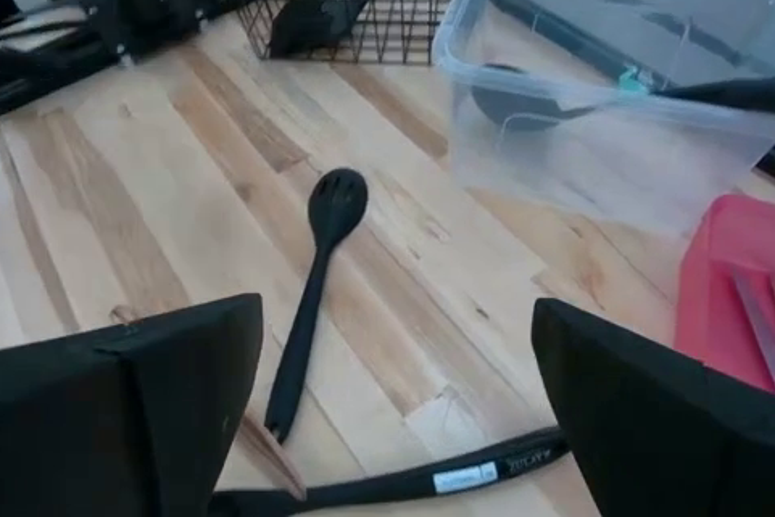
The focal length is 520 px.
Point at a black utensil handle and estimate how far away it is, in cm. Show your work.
Pixel: (290, 379)
Endpoints: (274, 435), (325, 249)
Size in pixels = sqrt((325 - 274)^2 + (435 - 249)^2) = 193 px
Real size ≈ 15.9 cm
Distance = focal length * real size / size in pixels = 520 * 15.9 / 193 = 42.8 cm
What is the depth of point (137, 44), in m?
0.648
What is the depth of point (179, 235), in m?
0.496
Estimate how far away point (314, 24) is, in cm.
61.7
